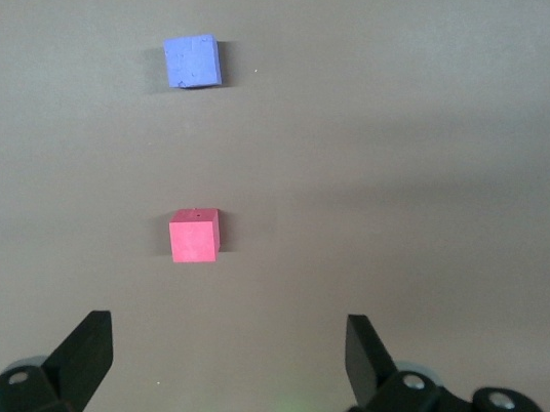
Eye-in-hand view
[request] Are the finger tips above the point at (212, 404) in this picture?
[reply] Yes.
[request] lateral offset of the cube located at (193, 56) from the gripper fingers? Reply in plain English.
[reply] With respect to the gripper tips, the lateral displacement of the cube located at (193, 56) is 0.066m left.
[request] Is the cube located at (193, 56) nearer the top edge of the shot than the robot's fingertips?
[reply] Yes.
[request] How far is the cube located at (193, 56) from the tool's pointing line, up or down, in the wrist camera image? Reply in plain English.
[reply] In the tool frame, the up-or-down offset from the tool line to the cube located at (193, 56) is 0.194m up.
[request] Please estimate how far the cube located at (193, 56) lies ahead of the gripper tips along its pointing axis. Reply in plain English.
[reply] Moving straight along its axis, the tool tip reaches the level of the cube located at (193, 56) after 0.348m.
